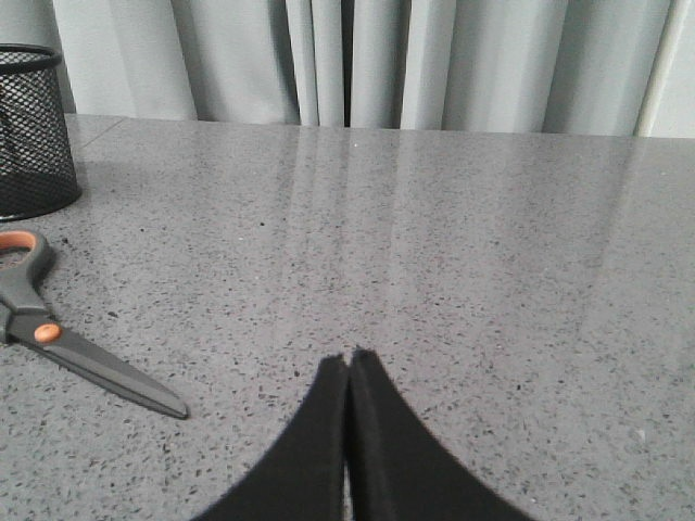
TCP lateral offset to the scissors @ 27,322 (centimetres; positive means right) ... -14.6
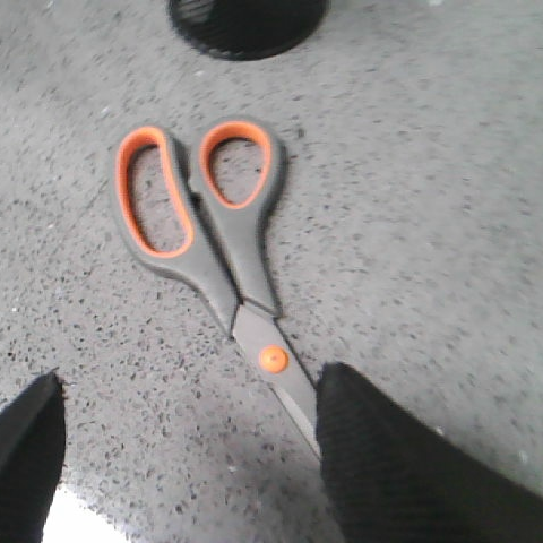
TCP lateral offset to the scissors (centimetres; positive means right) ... 1.0
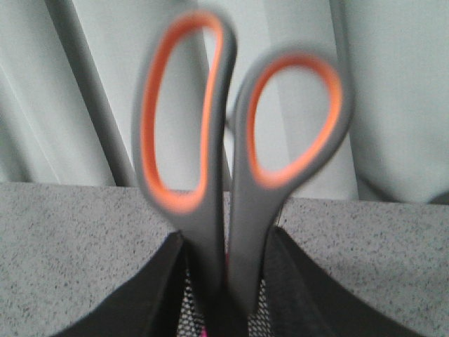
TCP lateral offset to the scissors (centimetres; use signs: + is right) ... 1.0
